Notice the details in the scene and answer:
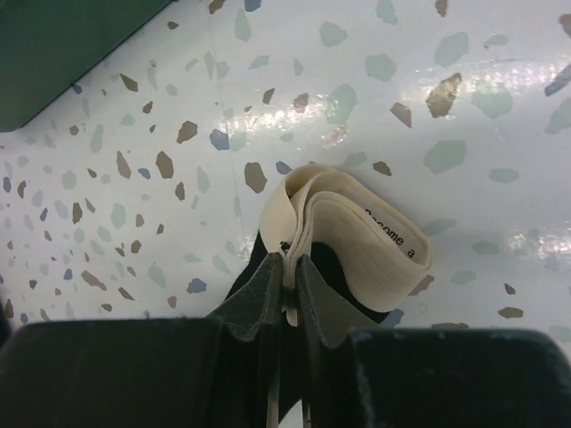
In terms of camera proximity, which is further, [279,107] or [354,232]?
[279,107]

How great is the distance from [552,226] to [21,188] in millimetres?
399

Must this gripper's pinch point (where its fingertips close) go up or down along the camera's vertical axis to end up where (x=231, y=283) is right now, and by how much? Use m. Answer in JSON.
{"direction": "down", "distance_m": 0.026}

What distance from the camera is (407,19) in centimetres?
16.1

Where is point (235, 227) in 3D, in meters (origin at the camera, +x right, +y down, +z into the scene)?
(-0.037, 0.005, 0.229)

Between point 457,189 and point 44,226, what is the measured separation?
0.339m

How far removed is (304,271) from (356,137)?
0.094m

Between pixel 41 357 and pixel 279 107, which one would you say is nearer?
pixel 41 357

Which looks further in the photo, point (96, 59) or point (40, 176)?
point (40, 176)

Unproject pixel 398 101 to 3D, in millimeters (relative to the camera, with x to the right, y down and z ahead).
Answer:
(52, -58, 171)

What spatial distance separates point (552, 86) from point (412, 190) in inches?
2.81

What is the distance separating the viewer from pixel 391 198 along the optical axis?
0.602 feet

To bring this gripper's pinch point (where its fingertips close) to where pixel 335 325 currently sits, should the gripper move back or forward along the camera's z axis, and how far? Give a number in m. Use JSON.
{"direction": "back", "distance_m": 0.072}

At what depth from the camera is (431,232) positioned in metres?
0.179

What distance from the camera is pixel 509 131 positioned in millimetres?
155

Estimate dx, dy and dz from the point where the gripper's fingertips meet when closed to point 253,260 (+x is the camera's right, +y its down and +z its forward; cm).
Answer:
(-2.3, 0.8, 7.3)

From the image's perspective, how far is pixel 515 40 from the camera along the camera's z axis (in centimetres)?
14.7

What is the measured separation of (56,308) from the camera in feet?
1.106

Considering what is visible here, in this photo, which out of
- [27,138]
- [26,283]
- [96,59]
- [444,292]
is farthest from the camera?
[26,283]

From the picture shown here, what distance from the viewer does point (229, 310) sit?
0.086 metres

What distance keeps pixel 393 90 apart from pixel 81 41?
0.183m

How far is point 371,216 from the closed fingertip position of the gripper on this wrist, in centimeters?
5.3

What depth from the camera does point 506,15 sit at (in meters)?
0.146

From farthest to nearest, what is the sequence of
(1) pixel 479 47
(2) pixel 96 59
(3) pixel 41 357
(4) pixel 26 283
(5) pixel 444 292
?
(4) pixel 26 283
(2) pixel 96 59
(5) pixel 444 292
(1) pixel 479 47
(3) pixel 41 357

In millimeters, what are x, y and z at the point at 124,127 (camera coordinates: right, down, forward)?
(-119, -66, 248)

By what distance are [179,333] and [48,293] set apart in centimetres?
38.3

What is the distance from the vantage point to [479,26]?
0.151m
